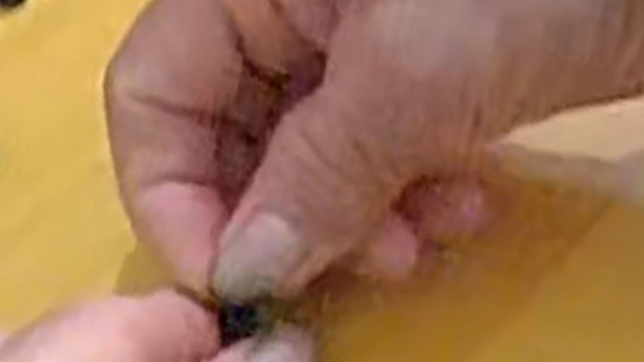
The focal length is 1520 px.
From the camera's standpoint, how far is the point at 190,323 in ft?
0.917

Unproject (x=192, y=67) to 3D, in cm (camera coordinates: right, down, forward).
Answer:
(-2.4, -2.1, 28.1)

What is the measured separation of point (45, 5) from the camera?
0.390 meters

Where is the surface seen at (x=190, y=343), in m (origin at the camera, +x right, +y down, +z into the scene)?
(-0.024, 0.029, 0.276)

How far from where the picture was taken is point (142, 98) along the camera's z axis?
0.930 ft

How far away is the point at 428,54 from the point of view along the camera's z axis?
0.256 metres

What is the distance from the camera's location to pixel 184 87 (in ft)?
0.925

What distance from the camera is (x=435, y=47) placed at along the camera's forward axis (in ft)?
0.840

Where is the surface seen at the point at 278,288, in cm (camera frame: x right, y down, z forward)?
(-0.8, 2.0, 28.1)

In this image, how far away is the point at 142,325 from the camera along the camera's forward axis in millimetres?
264

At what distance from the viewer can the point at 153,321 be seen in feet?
0.878

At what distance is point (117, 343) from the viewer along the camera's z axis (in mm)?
255

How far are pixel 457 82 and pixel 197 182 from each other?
57 millimetres
